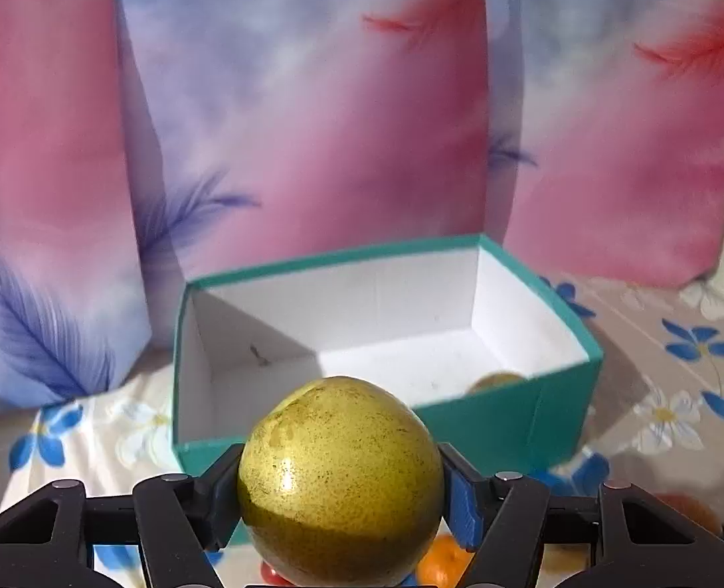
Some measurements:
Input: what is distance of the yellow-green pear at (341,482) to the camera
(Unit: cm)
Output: Close to 10.2 centimeters.
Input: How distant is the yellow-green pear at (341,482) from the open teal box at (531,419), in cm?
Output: About 24.7 centimeters.
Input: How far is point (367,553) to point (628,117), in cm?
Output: Somewhere around 60.1 centimeters.
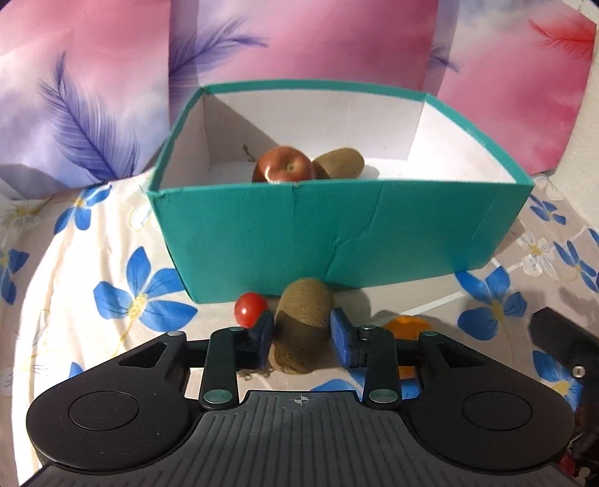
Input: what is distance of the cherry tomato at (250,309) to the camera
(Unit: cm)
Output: Close to 17.6 centimeters.
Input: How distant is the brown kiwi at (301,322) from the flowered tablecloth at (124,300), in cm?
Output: About 15.9 centimeters.
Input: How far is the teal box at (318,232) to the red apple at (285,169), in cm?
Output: Somewhere around 10.9 centimeters.
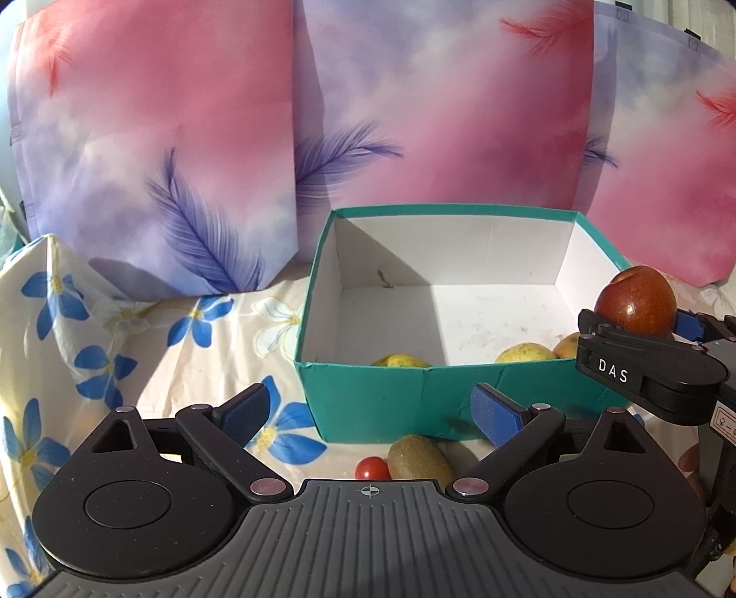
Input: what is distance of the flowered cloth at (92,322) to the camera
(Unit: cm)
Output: Close to 29.8 centimeters.
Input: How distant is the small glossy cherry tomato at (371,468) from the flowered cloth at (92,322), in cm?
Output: About 33.6 centimeters.
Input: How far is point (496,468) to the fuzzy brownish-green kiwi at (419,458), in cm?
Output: Somewhere around 17.2 centimeters.
